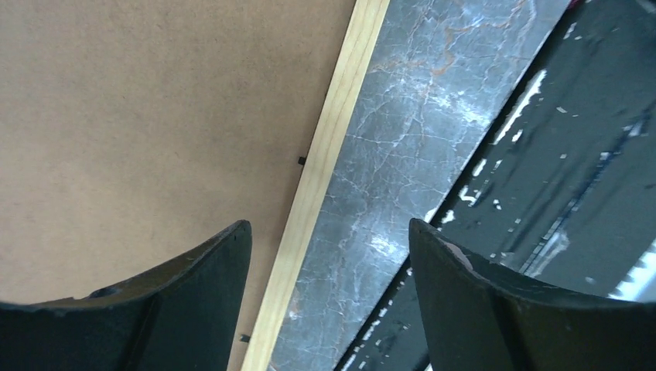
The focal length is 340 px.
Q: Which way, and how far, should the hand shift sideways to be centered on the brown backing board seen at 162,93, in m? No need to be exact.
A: left: 0.10 meters
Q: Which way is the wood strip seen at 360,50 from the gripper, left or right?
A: right
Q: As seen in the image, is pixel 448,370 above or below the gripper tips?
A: below
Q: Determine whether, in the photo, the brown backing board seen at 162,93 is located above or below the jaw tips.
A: above
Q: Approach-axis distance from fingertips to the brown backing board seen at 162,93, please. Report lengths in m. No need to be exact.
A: 0.09 meters
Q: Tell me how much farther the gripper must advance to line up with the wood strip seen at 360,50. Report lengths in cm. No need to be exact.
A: 9 centimeters
